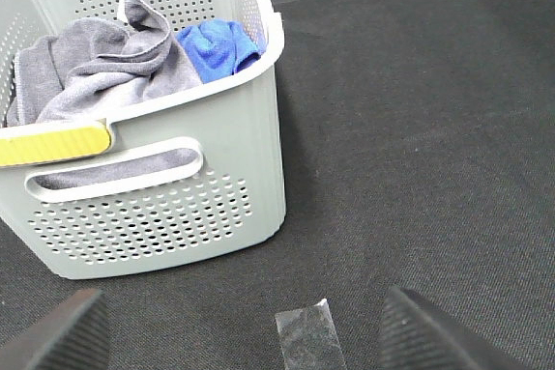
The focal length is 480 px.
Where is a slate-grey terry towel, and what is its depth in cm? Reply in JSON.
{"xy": [98, 68], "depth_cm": 48.2}
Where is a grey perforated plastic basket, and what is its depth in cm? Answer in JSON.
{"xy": [126, 228], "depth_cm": 38.0}
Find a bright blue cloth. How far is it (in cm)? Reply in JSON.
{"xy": [219, 46], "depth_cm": 50.7}
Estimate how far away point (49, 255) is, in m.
0.41
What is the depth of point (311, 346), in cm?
37.5
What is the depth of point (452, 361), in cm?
8.7
